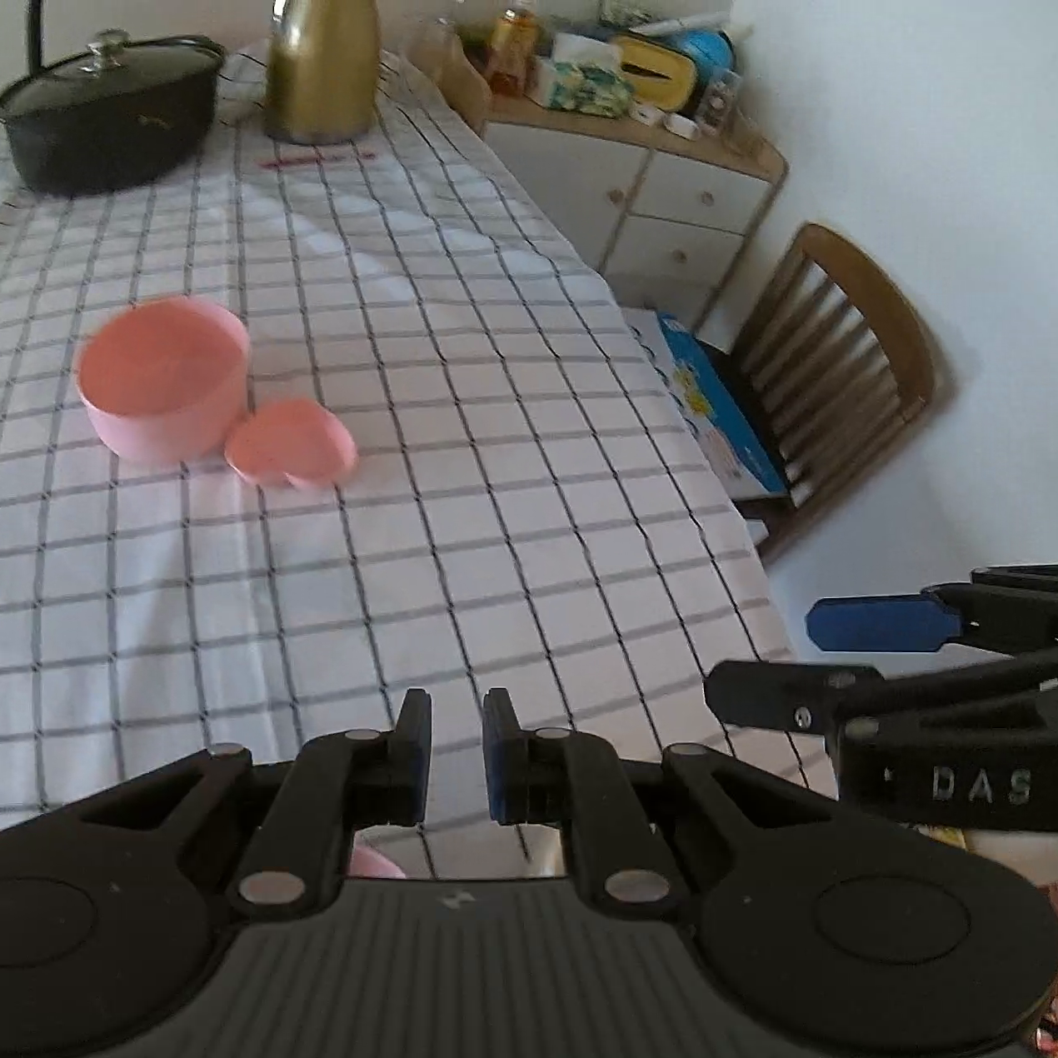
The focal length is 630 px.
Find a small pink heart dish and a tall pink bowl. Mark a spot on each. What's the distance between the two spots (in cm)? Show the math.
Small pink heart dish: pixel (291, 454), depth ≈ 36.2 cm
Tall pink bowl: pixel (162, 391), depth ≈ 38.0 cm
Offset across the image ≈ 11.3 cm
Depth offset = 38.0 - 36.2 = 1.8 cm
Straight-line distance = sqrt(offset across the image^2 + depth offset^2) = sqrt(11.3^2 + 1.8^2) = 11.4 cm
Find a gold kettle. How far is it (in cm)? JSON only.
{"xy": [320, 66], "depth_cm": 53.8}
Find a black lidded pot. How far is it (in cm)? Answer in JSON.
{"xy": [107, 109], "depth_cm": 41.3}
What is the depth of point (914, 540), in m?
0.824
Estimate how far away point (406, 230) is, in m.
0.542
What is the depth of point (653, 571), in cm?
39.1
